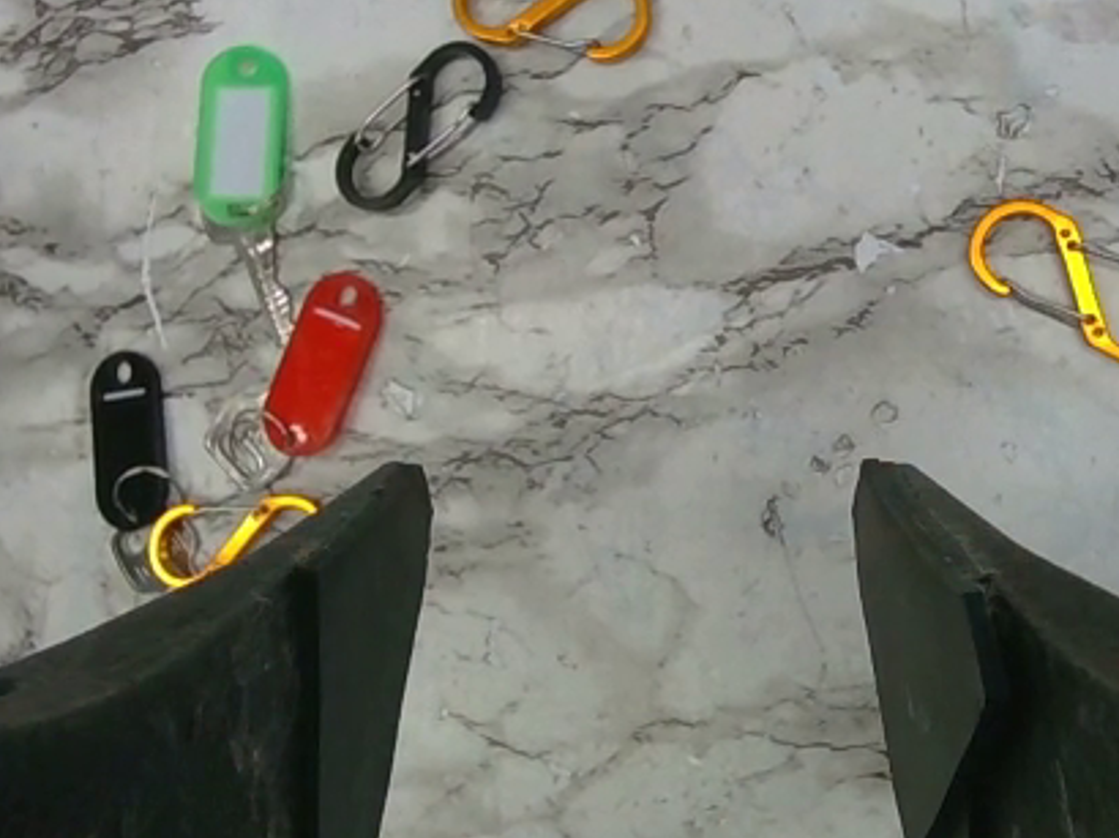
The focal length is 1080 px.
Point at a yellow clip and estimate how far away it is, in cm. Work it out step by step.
Location: (1087, 318)
Edges: (1065, 321), (1102, 248)
Span in pixels = √((1102 − 1065)² + (321 − 248)²) = 82 px
True span ≈ 1.8 cm
Distance from the camera = focal length × true span / span in pixels = 1080 × 1.8 / 82 = 23.7 cm
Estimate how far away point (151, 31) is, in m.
0.295
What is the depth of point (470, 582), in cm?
26.8
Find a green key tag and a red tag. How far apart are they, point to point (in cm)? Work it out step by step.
Green key tag: at (244, 85), depth ≈ 28.2 cm
Red tag: at (337, 331), depth ≈ 27.4 cm
Gap in the image plane ≈ 7.0 cm
Depth gap = 28.2 − 27.4 = 0.8 cm
Total distance = √(gap in the image plane² + depth gap²) = √(7.0² + 0.8²) = 7.0 cm
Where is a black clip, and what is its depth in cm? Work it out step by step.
Location: (421, 88)
Edges: (346, 199), (489, 56)
Span in pixels = √((489 − 346)² + (199 − 56)²) = 202 px
True span ≈ 5.2 cm
Distance from the camera = focal length × true span / span in pixels = 1080 × 5.2 / 202 = 27.8 cm
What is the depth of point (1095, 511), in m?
0.236
